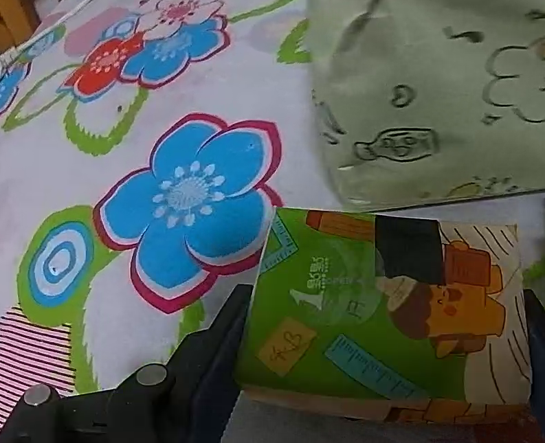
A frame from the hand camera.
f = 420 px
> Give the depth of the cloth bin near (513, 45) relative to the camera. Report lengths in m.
0.08 m
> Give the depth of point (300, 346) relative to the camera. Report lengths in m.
0.10 m
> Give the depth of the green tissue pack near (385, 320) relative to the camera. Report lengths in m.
0.09 m
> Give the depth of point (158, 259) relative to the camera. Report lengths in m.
0.16 m
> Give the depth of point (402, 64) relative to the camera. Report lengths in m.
0.09 m
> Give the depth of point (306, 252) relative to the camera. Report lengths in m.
0.11 m
